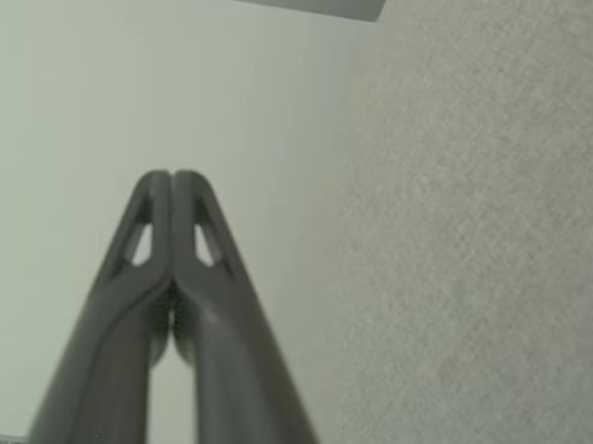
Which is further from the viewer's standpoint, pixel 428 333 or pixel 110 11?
pixel 110 11

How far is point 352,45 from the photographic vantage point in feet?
2.301

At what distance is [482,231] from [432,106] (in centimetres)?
7.7

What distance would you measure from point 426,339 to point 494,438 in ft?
0.181

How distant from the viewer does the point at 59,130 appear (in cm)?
71.0

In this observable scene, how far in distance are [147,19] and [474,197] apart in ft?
1.632

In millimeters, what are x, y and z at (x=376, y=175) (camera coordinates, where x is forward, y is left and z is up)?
(350, -44, 28)

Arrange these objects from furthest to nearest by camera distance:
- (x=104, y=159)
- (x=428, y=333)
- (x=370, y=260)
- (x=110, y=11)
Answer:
(x=104, y=159), (x=110, y=11), (x=370, y=260), (x=428, y=333)

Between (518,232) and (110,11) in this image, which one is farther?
(110,11)

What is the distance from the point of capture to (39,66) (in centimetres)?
64.9

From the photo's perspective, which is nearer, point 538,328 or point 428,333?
point 538,328

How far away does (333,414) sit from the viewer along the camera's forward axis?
0.368 meters

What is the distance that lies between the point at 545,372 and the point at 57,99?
631 mm

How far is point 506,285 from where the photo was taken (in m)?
0.235

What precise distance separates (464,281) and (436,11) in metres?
0.141

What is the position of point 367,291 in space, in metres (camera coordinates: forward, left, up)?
(0.344, -0.037, -0.037)

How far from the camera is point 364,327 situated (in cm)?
34.3

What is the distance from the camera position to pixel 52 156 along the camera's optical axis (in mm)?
733

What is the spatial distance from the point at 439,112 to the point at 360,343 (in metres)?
0.133

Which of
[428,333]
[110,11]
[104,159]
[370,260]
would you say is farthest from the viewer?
[104,159]

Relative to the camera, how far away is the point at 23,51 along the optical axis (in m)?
0.632

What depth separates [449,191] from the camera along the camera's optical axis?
0.276 metres

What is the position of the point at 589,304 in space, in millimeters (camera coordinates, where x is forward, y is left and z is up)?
(200, -87, -24)
